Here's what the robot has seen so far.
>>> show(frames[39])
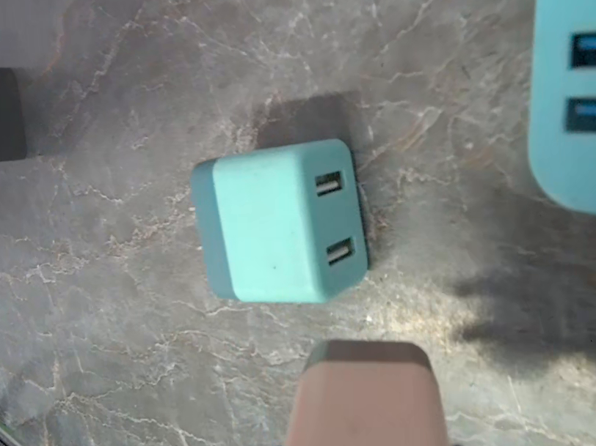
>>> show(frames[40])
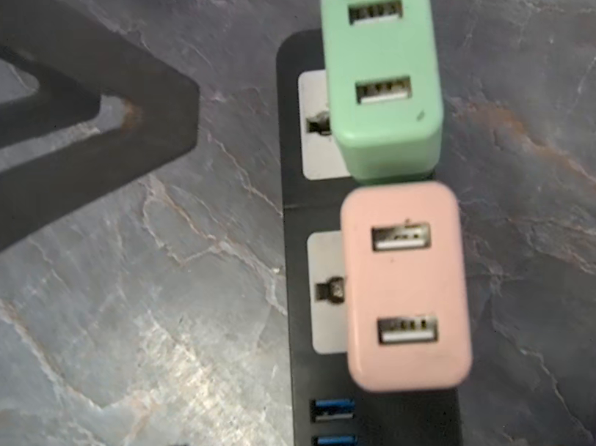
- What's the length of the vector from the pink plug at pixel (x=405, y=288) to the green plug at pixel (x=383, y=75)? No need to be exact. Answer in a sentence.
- Taking depth into account, the pink plug at pixel (x=405, y=288) and the green plug at pixel (x=383, y=75) are 2 inches apart.
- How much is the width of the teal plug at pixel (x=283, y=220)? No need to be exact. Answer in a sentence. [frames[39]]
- Measured across, the teal plug at pixel (x=283, y=220) comes to 2 inches.
